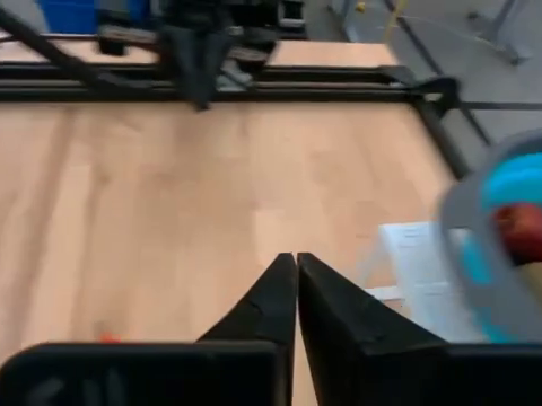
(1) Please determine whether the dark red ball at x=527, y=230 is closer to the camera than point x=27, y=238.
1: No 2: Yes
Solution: 2
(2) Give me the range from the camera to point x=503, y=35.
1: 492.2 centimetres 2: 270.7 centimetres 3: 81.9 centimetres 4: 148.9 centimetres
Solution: 2
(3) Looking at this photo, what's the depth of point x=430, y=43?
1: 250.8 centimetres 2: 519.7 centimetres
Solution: 1
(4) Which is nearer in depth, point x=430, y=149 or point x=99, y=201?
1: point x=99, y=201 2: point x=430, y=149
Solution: 1
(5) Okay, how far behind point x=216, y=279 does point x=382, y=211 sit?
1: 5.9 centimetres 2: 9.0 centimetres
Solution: 2
